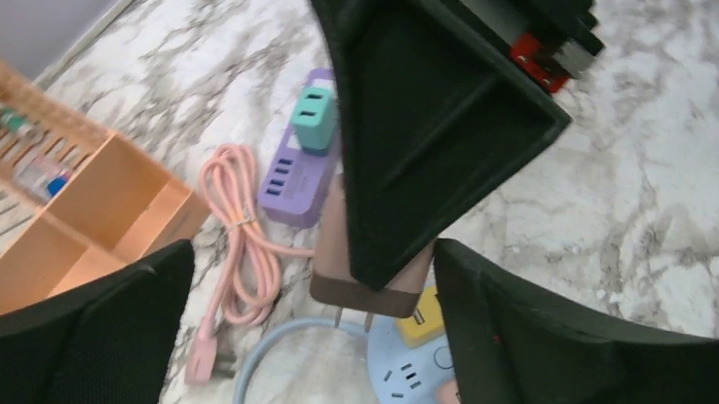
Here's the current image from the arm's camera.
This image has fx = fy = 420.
What distance lies between the peach organizer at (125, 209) and the tips of the gripper (mm)?
Distance from the claw tips to the peach organizer is estimated at 296 mm.

